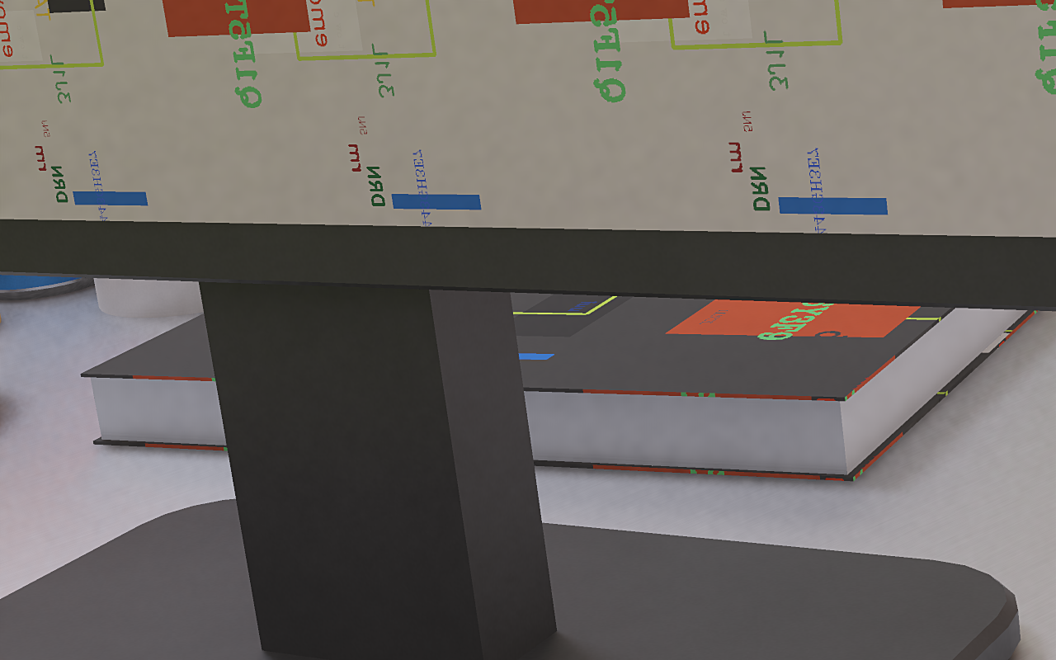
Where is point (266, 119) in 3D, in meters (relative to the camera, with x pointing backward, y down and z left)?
(-0.449, -0.038, 0.047)

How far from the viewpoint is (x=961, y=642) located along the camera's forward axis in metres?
0.462

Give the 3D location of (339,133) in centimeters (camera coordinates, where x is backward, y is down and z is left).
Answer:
(-44.1, -3.5, 3.3)

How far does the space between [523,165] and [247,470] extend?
0.104 meters

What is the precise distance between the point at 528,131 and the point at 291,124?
5.1cm

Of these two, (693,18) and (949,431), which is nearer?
(693,18)

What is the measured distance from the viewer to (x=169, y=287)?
825 mm

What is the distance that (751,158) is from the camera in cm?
39.7

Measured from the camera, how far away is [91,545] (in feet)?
2.008

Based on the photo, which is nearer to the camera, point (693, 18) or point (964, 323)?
point (693, 18)

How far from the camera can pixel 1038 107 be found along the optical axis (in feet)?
1.207

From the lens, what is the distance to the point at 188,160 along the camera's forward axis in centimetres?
46.2

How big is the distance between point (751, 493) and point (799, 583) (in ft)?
0.282

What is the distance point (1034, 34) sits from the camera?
1.197 ft

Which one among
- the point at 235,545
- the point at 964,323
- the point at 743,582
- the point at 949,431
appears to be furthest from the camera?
the point at 964,323

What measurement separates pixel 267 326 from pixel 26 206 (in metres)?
0.055

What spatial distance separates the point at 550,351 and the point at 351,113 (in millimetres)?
218

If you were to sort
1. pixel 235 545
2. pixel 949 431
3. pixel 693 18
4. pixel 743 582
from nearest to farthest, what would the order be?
pixel 693 18 < pixel 743 582 < pixel 235 545 < pixel 949 431

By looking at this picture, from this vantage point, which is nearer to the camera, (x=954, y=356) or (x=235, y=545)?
(x=235, y=545)

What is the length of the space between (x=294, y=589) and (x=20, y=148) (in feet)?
0.333

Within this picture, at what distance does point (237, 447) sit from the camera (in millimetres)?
491

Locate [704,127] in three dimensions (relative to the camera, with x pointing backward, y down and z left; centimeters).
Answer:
(-40.0, -3.2, -2.8)

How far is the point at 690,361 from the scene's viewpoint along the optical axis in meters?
0.623
